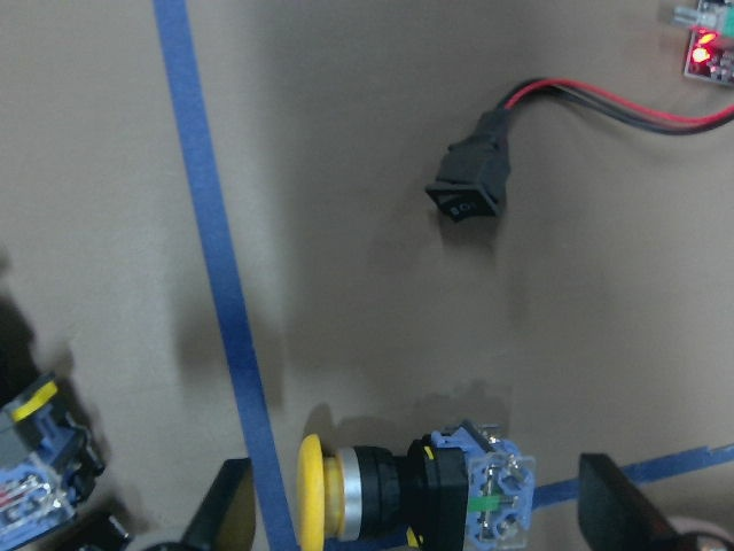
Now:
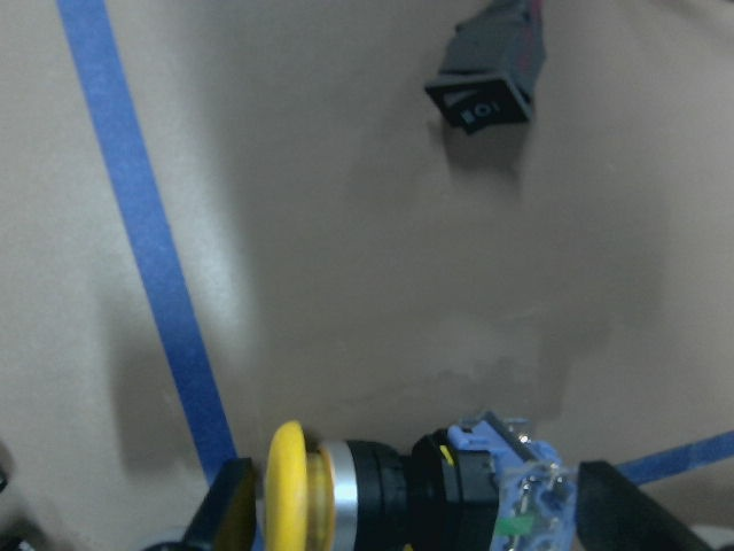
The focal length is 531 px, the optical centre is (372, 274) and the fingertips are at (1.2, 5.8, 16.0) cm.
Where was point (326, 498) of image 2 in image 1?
[338, 489]
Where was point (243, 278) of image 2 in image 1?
[290, 319]
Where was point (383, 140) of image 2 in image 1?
[395, 222]
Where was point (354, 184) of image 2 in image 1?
[371, 254]
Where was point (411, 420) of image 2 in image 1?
[406, 430]
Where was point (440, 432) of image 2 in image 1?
[426, 436]
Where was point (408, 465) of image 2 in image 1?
[402, 463]
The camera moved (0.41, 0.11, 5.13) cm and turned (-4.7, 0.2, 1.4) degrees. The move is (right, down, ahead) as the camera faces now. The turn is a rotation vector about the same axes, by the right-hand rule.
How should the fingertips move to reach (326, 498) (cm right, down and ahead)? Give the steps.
In image 1: (338, 489)
Lens distortion: small
Corrected for the turn = (338, 489) rotated by (4.7, -0.2, -1.4) degrees = (342, 441)
Disparity in y = 441 − 498 = -57 px
Pixels from centre = 441 − 274 = 167 px
Depth = (focal length × move down − pixels from centre × move ahead) / disparity = (531 × 0.11 − 167 × 5.13) / (-57) = (58.41 − 856.71) / (-57) = -798.3 / (-57) = 14.0 cm
Right of the camera = (x − centre x) × depth / focal length = (326 − 372) × 14.0 / 531 = -1.2 cm
Down from the camera = (y − centre y) × depth / focal length = (498 − 274) × 14.0 / 531 = 5.9 cm
Offset = (right, down, depth) − fingertips = (-1.2, 5.9, 14.0) − (1.2, 5.8, 16.0) = (-2.4, 0.1, -2.0) cm
Would closing now pinch that exact spot? maybe
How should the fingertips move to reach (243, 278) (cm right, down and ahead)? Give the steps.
In image 1: (290, 319)
Lens distortion: small
Corrected for the turn = (290, 319) rotated by (4.7, -0.2, -1.4) degrees = (289, 277)
Disparity in x = 289 − 243 = 46 px
Pixels from centre = 289 − 372 = -83 px
Depth = (focal length × move right − pixels from centre × move ahead) / disparity = (531 × 0.41 − (-83) × 5.13) / 46 = (217.71 − (-425.79)) / 46 = 643.5 / 46 = 14.0 cm
Right of the camera = (x − centre x) × depth / focal length = (243 − 372) × 14.0 / 531 = -3.4 cm
Down from the camera = (y − centre y) × depth / focal length = (278 − 274) × 14.0 / 531 = 0.1 cm
Offset = (right, down, depth) − fingertips = (-3.4, 0.1, 14.0) − (1.2, 5.8, 16.0) = (-4.6, -5.7, -2.0) cm
Would closing now pinch that exact spot? no
